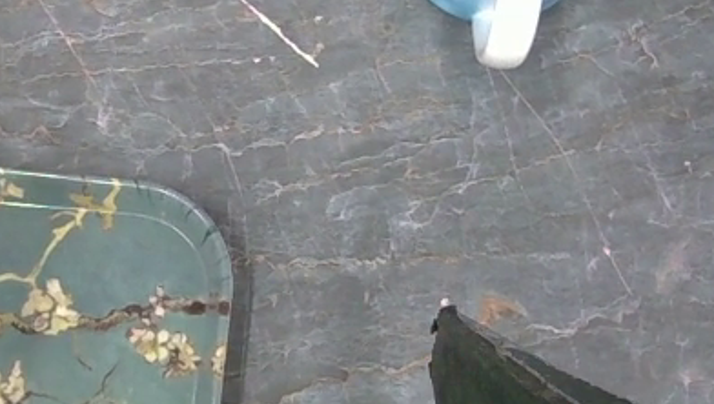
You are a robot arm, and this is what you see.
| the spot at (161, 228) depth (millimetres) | 336 |
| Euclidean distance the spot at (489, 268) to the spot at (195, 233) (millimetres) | 126 |
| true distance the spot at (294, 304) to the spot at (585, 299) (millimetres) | 122 |
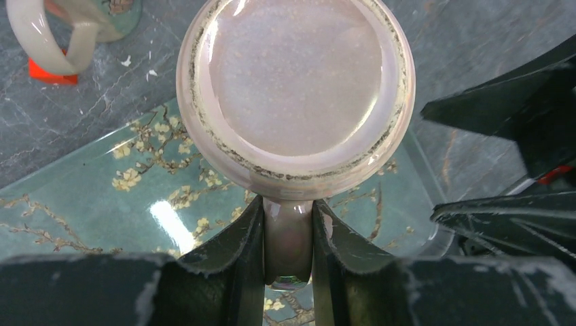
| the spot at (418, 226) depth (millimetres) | 361 |
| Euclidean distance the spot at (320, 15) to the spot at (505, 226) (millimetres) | 138 |
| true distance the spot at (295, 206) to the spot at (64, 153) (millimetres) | 269 |
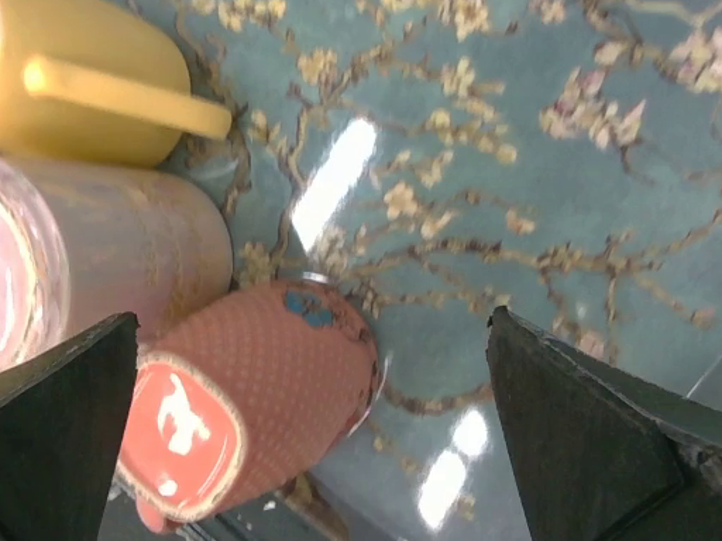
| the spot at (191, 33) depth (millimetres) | 293 |
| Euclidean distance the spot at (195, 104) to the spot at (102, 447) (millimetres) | 162 |
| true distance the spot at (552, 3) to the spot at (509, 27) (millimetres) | 18 |
